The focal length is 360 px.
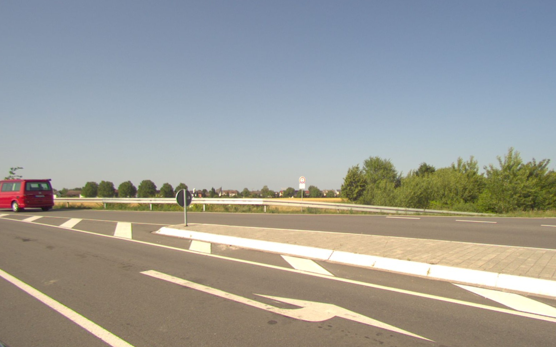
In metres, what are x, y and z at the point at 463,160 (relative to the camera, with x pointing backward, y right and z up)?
(-35.75, 19.04, 1.30)

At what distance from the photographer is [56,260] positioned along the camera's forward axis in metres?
7.56

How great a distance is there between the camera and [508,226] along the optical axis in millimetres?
12217

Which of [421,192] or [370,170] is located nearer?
[421,192]

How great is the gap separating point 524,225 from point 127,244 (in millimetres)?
13367

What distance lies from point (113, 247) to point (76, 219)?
9587 millimetres

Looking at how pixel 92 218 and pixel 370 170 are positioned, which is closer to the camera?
pixel 92 218

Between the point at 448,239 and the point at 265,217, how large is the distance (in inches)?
355

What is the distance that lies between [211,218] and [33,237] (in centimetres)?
713

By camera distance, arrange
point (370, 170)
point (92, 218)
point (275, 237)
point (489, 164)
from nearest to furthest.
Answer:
1. point (275, 237)
2. point (92, 218)
3. point (489, 164)
4. point (370, 170)

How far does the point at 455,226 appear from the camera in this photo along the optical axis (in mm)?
12539

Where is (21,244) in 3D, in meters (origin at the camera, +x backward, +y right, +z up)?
(-9.91, -6.92, -1.88)

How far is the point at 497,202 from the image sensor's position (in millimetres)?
29082

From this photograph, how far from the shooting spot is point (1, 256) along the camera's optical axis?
8074mm

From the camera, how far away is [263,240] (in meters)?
8.84

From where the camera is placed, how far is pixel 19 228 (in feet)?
44.7

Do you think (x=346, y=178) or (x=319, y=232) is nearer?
(x=319, y=232)

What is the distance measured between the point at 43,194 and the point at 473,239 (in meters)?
23.0

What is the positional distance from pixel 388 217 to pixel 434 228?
422 cm

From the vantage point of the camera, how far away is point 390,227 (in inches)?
489

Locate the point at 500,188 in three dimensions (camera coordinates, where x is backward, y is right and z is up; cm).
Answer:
(-2978, 1925, -125)

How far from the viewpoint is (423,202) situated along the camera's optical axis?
32800 millimetres

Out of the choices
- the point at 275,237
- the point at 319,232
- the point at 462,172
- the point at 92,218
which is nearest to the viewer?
the point at 275,237
